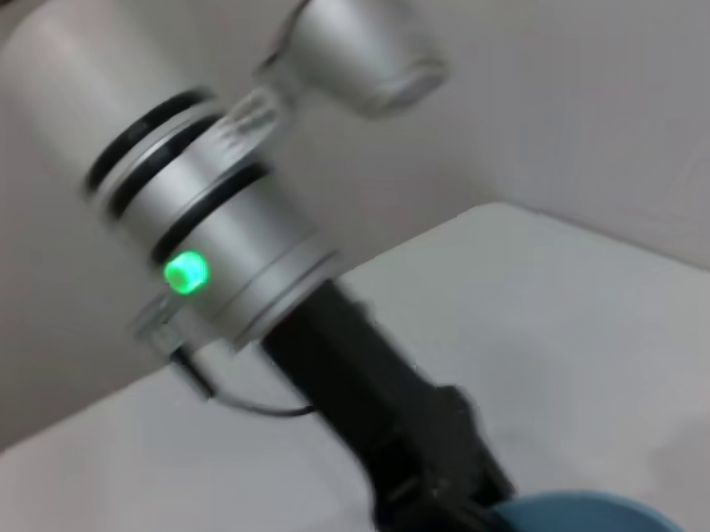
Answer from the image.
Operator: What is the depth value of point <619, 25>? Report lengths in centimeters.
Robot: 51.3 cm
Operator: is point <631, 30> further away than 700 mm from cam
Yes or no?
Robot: no
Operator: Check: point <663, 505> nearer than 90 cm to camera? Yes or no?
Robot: yes
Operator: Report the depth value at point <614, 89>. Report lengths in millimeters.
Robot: 545 mm
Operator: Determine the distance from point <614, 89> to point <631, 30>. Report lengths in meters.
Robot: 0.049 m
